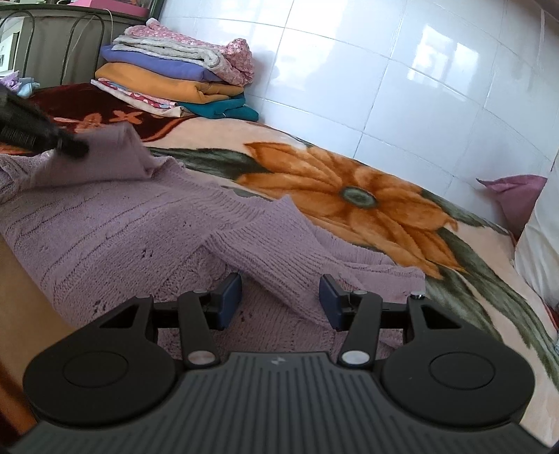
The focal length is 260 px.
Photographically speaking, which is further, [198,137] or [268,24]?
[268,24]

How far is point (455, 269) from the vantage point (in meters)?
0.358

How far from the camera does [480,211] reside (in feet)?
2.301

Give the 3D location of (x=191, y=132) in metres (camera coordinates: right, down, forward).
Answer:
(-0.201, -0.198, 0.549)

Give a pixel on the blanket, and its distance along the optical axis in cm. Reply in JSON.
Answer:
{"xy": [349, 196], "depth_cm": 49.6}

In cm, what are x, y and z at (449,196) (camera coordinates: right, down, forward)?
(56.0, -7.3, 72.6)

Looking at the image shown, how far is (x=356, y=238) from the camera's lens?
12.97 inches

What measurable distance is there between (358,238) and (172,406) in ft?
1.054

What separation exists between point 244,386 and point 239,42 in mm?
756

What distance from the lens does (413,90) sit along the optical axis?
633mm

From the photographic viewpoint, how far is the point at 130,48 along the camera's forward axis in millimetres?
571

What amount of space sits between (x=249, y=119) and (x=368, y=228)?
0.519 meters

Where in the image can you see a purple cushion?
[514,196]

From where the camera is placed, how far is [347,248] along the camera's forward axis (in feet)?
0.855

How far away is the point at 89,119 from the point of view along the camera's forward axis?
450mm

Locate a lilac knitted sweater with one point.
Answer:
(104, 223)

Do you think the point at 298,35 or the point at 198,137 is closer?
the point at 198,137

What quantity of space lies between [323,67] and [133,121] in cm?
55.7

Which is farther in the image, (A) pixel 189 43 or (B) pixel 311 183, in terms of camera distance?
(A) pixel 189 43

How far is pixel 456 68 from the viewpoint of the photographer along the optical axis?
54.8cm
